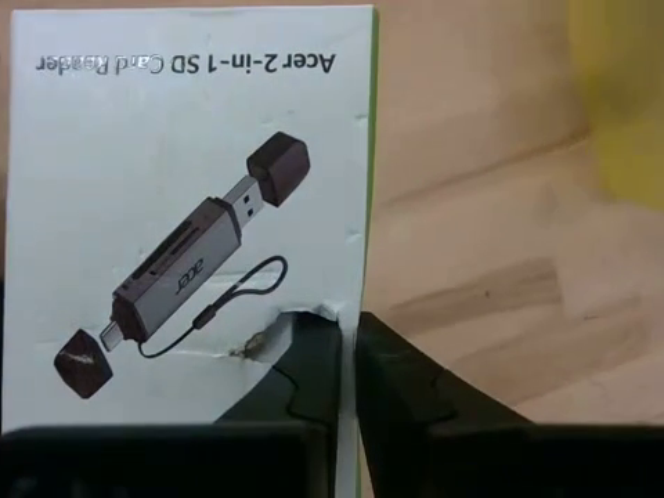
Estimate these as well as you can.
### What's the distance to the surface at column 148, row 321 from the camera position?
Somewhere near 0.101 m.

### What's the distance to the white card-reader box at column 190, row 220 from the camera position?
Somewhere near 0.101 m.

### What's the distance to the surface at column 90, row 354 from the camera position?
Somewhere near 0.103 m.

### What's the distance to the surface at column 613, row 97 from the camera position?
Somewhere near 0.250 m.

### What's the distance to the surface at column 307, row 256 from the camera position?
Somewhere near 0.102 m.

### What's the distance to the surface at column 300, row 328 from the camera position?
Somewhere near 0.099 m.

